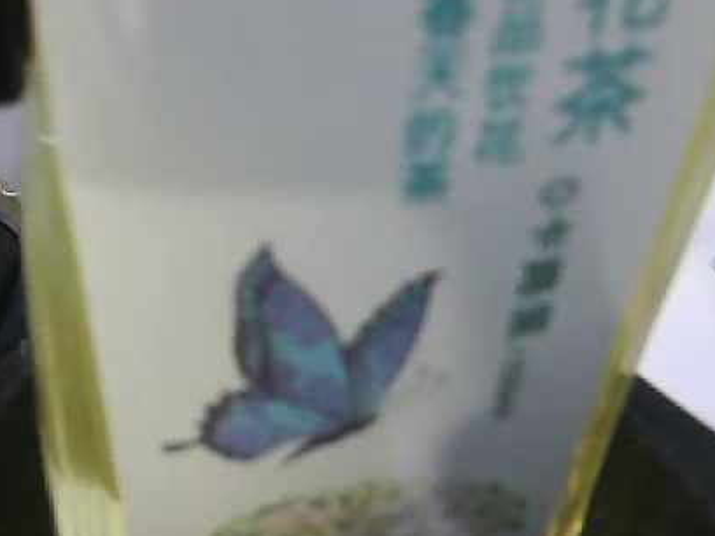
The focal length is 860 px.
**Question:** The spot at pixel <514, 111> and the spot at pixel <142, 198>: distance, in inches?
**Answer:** 1.1 inches

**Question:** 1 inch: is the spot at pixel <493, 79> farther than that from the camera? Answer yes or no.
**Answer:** Yes

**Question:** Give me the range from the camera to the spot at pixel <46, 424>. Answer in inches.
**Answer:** 4.2 inches

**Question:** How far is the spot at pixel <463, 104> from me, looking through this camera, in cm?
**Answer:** 6.1 centimeters

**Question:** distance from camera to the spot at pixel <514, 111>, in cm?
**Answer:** 6.2 centimeters

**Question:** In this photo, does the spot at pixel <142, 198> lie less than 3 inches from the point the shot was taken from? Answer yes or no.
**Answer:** Yes

